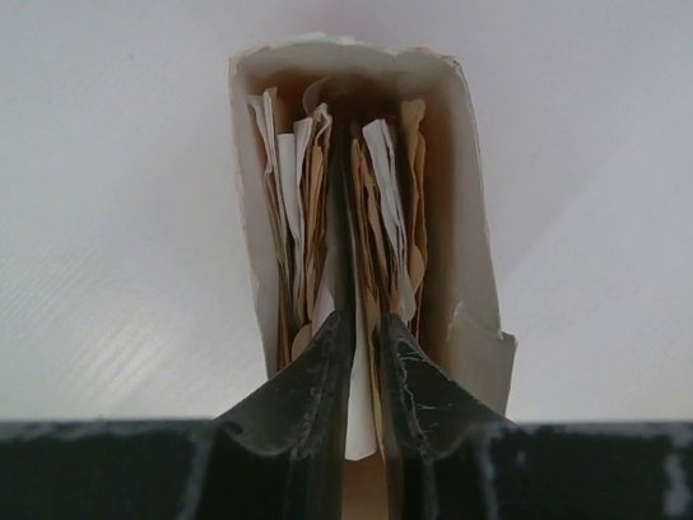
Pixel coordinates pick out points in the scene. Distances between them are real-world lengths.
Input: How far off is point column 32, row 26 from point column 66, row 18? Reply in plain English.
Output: Around 0.6in.
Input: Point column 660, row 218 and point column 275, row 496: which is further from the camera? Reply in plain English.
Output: That's point column 660, row 218.
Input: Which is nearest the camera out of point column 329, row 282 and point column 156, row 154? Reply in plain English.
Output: Point column 329, row 282 is closer.
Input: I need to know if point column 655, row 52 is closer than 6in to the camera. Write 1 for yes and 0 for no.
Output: 0
